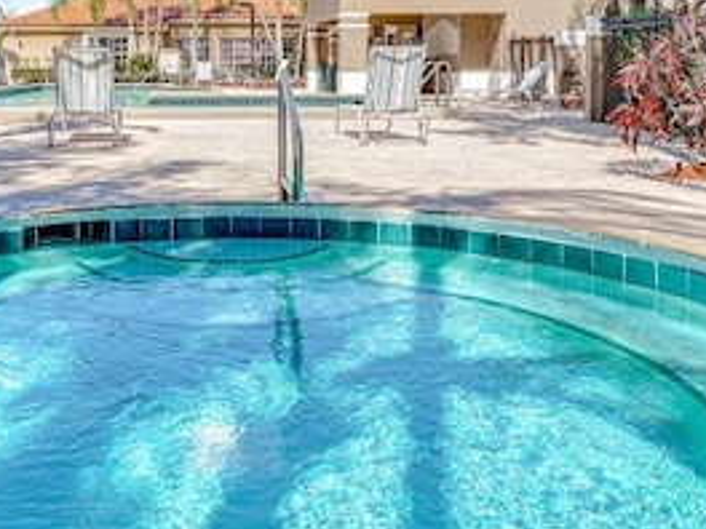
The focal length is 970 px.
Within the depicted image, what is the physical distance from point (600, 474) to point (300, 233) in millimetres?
3454

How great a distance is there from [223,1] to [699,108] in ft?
109

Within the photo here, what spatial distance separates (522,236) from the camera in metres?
6.08

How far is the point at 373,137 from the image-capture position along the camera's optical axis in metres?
12.4

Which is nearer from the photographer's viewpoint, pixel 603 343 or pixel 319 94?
pixel 603 343

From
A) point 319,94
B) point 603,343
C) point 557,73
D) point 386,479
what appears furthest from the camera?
point 319,94

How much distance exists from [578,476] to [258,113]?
45.1ft

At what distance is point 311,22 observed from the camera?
32.1 meters

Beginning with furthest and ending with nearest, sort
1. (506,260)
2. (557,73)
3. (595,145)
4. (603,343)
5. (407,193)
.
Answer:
(557,73), (595,145), (407,193), (506,260), (603,343)

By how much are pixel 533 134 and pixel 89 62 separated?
593 cm

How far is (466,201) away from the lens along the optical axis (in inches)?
278

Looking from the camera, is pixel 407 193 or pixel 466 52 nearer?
pixel 407 193

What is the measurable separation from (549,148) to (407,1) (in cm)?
1639

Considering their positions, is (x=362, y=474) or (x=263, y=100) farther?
(x=263, y=100)

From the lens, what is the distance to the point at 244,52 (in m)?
40.1

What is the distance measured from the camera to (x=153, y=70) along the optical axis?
35.3 metres

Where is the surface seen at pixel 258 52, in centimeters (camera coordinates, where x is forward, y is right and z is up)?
(3830, -381, 853)

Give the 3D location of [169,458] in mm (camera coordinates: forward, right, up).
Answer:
(3488, -656, -681)

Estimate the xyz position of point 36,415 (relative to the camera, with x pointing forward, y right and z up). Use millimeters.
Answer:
(3828, -1263, -600)

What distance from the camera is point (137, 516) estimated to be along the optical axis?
3058 mm

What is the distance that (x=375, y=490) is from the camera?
10.9 feet

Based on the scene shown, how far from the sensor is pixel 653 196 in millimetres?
7747

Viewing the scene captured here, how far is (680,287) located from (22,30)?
40701 mm
